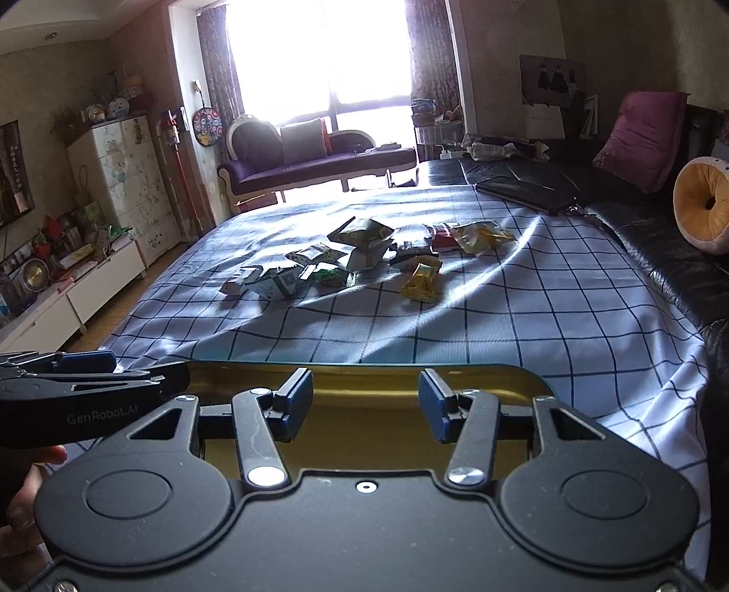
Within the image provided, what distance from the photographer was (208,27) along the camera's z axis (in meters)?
2.110

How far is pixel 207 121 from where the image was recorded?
7.893 ft

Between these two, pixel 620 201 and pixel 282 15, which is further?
pixel 282 15

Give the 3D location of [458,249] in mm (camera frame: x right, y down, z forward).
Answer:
(106, -55, 386)

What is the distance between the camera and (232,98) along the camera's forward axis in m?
2.551

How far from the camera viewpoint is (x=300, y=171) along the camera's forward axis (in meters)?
2.576

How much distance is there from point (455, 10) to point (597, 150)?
1.297 metres

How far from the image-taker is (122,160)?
1.981 meters

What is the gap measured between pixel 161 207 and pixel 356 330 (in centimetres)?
286.6

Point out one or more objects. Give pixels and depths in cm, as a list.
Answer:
- gold tin (365, 378): 23.5 cm

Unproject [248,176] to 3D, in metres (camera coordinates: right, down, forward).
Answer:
(-1.018, -1.035, 2.669)

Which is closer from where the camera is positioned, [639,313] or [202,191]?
[639,313]

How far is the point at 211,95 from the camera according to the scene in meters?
2.433

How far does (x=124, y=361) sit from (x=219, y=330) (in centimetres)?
12.8

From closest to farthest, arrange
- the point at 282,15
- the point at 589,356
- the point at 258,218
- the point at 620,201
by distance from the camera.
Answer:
the point at 589,356
the point at 258,218
the point at 620,201
the point at 282,15

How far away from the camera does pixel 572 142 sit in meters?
1.774

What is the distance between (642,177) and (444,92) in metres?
1.676

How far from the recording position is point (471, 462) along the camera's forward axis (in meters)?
0.060
